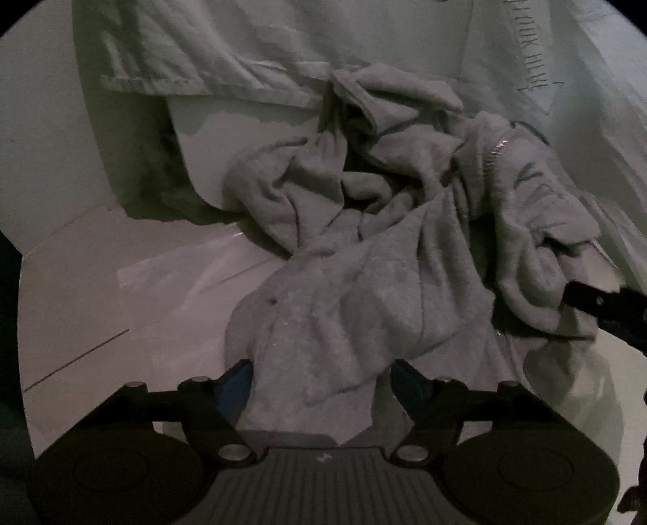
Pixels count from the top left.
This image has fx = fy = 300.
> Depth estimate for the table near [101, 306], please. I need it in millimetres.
182 millimetres.
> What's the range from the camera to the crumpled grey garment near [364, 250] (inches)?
6.6 inches.
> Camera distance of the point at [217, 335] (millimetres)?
180 millimetres.
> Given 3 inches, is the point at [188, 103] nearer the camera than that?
Nope.
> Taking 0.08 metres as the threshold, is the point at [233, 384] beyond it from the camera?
Yep.
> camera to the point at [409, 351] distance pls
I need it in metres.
0.155 metres.
